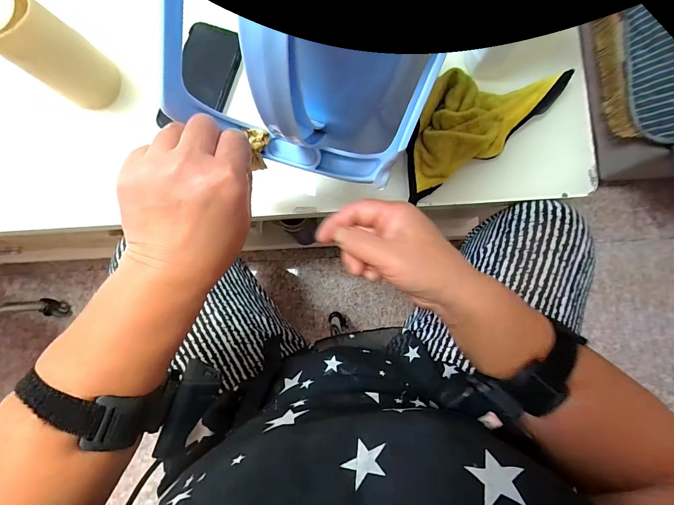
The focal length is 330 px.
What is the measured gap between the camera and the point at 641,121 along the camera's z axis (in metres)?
0.62

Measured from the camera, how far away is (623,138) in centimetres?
67.3

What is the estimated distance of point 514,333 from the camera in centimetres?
23.7

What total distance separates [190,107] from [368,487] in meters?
0.28

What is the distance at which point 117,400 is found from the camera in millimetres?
213

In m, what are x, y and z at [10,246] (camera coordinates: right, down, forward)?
(-0.632, -0.011, 0.643)

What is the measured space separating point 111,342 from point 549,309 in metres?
0.40

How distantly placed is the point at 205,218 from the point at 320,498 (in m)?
0.18

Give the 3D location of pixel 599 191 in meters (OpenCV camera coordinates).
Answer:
(0.617, -0.143, 0.783)

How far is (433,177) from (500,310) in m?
0.20

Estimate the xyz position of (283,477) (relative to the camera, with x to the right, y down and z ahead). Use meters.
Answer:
(-0.033, 0.138, 0.203)

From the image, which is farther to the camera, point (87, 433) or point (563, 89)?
point (563, 89)

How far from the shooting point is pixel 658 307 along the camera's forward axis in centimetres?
79.1

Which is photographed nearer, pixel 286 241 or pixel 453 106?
pixel 453 106

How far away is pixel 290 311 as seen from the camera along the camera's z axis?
2.687 ft

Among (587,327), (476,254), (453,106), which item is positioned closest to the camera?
(453,106)

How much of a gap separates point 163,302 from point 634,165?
2.866 ft

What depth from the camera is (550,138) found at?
422 mm

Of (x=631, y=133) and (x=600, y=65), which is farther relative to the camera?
(x=600, y=65)

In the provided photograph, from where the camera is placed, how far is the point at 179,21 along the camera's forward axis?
0.694 feet

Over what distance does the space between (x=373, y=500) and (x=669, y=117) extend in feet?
2.57

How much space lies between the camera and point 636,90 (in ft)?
2.06

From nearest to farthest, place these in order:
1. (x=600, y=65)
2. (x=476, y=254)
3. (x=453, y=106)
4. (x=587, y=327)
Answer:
(x=453, y=106) → (x=476, y=254) → (x=600, y=65) → (x=587, y=327)
